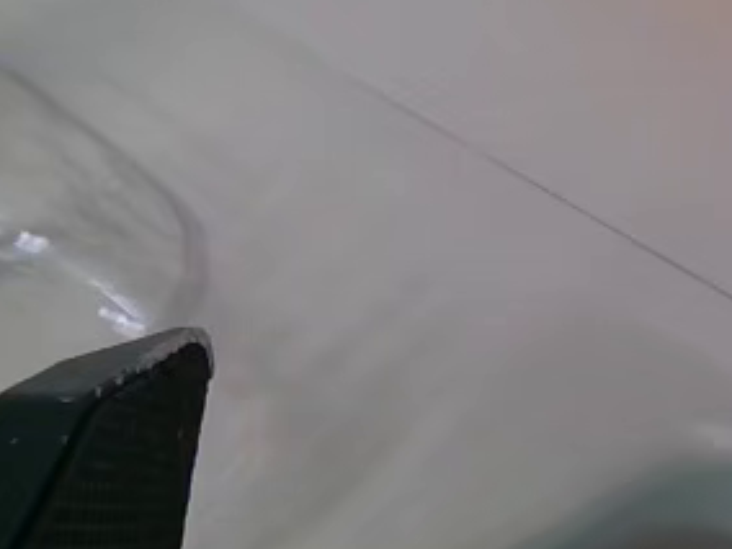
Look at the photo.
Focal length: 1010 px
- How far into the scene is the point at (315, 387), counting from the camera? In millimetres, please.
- 333 mm.
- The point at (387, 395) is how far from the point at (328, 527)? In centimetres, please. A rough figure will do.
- 5 cm.
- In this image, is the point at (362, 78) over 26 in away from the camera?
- No.
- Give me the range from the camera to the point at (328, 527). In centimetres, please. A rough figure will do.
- 30 cm.
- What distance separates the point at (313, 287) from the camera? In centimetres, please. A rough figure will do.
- 36 cm.
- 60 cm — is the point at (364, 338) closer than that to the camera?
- Yes.
